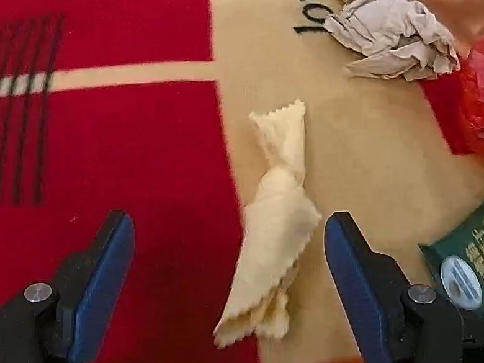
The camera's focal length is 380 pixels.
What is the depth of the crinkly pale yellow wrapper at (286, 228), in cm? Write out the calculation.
True size ≈ 2.4 cm
Edge pixels: (244, 221), (313, 233)
Size in the image = √((313 - 244)² + (233 - 221)²) = 70 px
Depth = focal length × true size / size in the image = 380 × 2.4 / 70 = 13.0 cm
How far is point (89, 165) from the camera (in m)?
0.147
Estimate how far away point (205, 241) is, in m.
0.135
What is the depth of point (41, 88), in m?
0.164
